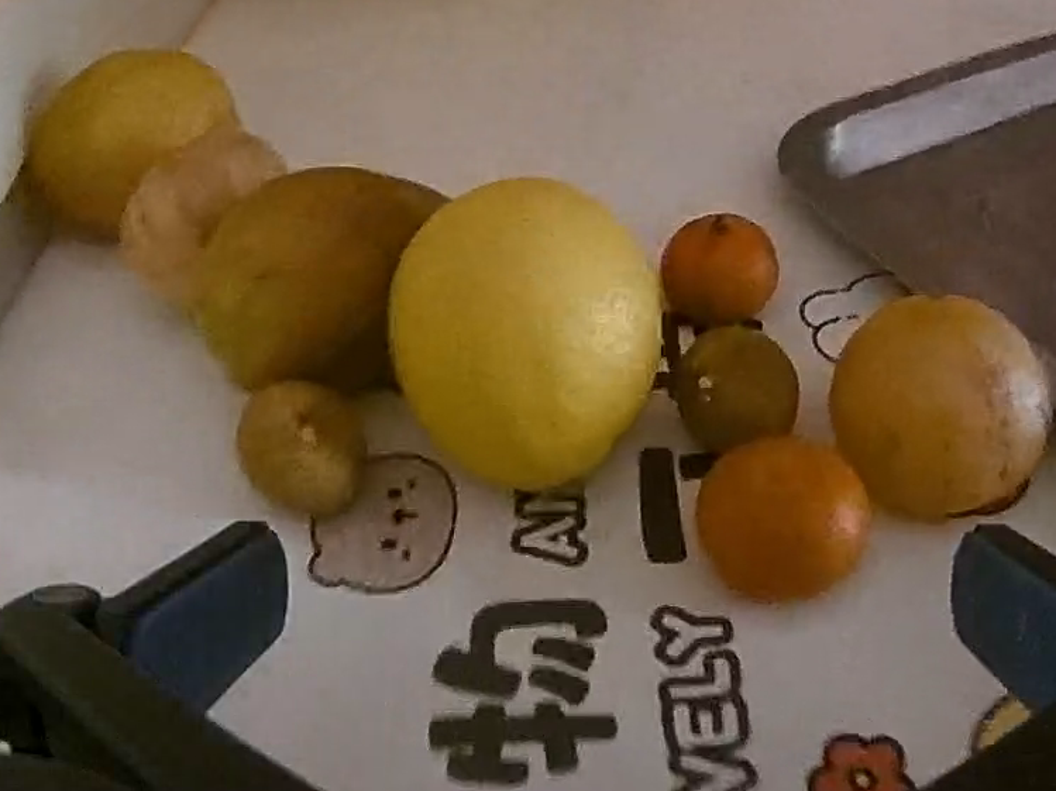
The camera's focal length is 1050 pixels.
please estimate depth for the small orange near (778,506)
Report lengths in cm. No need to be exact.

19 centimeters

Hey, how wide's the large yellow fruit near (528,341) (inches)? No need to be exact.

2 inches

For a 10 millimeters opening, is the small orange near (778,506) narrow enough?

No

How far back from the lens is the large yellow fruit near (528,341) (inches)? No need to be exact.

8 inches

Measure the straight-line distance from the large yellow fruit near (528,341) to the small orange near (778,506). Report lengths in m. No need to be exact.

0.06 meters

